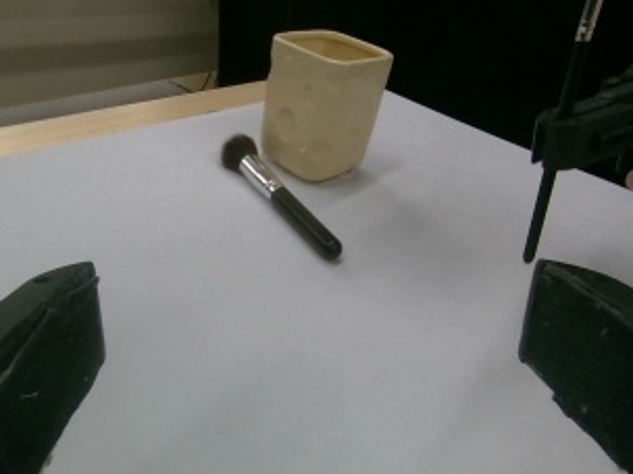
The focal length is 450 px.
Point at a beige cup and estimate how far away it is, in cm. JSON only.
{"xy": [330, 67], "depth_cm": 33.9}
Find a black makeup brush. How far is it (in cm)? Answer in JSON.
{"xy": [240, 161], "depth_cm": 39.5}
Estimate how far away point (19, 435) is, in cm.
6.4
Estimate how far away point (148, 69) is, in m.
1.68
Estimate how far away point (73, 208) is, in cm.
33.0
